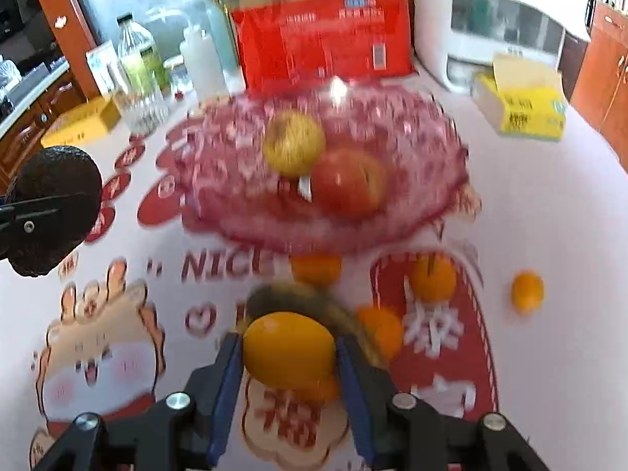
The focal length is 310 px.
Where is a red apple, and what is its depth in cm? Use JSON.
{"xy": [350, 185], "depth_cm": 25.6}
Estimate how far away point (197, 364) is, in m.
0.242
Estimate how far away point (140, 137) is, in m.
0.452
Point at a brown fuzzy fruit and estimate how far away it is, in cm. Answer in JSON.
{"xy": [57, 174], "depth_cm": 11.3}
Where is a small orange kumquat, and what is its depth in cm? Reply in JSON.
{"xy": [289, 348], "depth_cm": 10.6}
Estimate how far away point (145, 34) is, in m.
0.425
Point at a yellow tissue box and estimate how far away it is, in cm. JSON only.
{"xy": [524, 108], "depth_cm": 30.6}
